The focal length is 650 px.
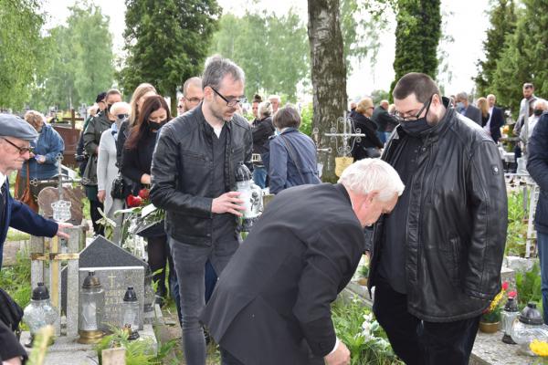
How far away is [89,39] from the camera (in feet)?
188

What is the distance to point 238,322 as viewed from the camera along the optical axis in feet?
8.27

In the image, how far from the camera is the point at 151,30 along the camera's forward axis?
4159 cm

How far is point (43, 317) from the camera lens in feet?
13.9

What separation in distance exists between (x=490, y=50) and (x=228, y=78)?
3614 centimetres

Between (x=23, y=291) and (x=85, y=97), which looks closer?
(x=23, y=291)

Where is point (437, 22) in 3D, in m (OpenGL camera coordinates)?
(6.25, 6.14, -24.73)

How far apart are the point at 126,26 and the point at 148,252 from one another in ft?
133

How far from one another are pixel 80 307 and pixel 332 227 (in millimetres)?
2789

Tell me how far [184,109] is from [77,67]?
5565cm

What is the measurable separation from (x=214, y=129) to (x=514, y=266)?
3443 mm

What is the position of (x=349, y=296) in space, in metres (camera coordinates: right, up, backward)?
(0.68, -1.02, -5.81)

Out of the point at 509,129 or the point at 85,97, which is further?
the point at 85,97

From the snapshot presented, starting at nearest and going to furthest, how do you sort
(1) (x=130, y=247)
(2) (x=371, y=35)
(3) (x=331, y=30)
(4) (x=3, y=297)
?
(4) (x=3, y=297)
(1) (x=130, y=247)
(3) (x=331, y=30)
(2) (x=371, y=35)

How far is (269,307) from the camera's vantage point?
8.14 feet

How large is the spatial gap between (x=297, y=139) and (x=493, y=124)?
10445 millimetres

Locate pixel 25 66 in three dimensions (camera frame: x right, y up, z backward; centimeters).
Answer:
(-780, 365, -2023)

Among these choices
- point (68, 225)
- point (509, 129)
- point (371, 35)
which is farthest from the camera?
point (371, 35)

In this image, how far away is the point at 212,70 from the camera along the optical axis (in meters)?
3.61

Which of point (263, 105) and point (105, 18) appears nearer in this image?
point (263, 105)

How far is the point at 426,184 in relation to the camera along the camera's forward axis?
339 centimetres

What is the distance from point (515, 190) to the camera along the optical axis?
988 centimetres

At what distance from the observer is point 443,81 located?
5534 centimetres
